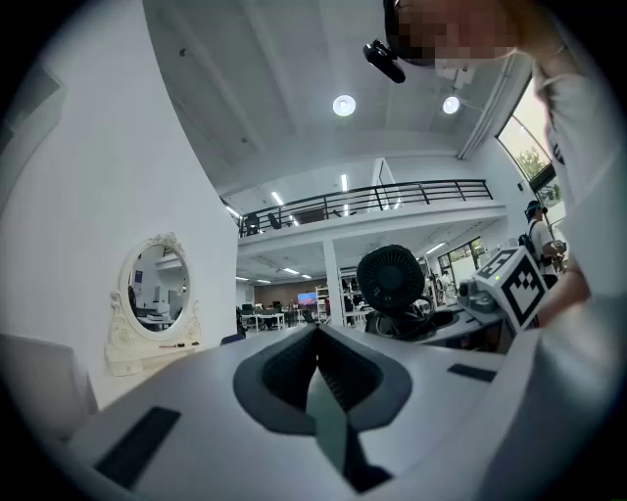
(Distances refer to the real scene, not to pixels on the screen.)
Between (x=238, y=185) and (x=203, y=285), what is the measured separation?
4.70m

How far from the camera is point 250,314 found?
5605 millimetres

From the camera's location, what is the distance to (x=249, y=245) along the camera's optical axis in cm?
355.0

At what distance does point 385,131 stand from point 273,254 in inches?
185.98

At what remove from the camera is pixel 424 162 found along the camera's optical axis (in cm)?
363.4

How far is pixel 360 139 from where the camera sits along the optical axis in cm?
351.0

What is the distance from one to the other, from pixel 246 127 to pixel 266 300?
650.2 centimetres

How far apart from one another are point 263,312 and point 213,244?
541.3 centimetres

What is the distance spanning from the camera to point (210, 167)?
3811mm

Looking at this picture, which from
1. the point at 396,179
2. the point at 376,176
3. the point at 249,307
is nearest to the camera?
the point at 396,179

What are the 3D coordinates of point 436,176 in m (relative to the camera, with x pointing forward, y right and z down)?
(3.633, 3.888, -2.350)

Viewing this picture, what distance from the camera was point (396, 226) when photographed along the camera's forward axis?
9.786ft

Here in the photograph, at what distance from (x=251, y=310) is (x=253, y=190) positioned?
4.79 meters

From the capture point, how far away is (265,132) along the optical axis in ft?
10.71

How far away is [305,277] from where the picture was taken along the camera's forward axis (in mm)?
6568

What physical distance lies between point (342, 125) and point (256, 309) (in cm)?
725.0

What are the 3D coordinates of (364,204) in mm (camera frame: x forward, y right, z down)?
(3535, 1277, -1168)

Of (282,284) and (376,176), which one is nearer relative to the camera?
(376,176)

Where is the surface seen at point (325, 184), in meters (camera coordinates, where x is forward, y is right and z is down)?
(4.886, 0.399, -2.293)

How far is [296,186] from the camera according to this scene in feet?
15.97

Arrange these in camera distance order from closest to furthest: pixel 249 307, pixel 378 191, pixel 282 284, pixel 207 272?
pixel 207 272 < pixel 378 191 < pixel 249 307 < pixel 282 284

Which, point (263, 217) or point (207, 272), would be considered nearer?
point (207, 272)
